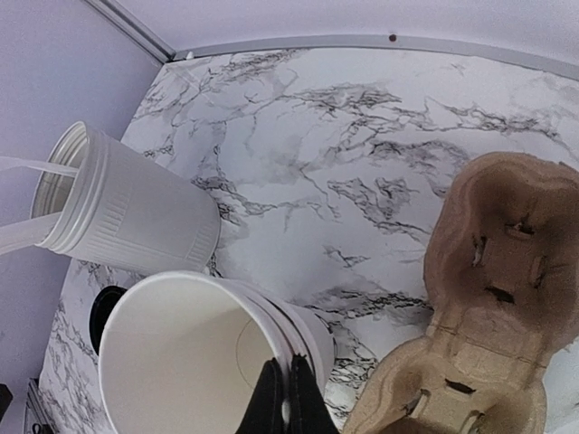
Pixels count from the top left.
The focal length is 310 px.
(1) How do the point at x=94, y=55 and the point at x=511, y=335 compare, which is closer to the camera?
Solution: The point at x=511, y=335
(2) Is the point at x=517, y=382 in excess of 0.059 meters from the lens?
Solution: Yep
(3) So how far away from us is the point at x=331, y=240 in this picture (metres)?
Solution: 0.244 meters
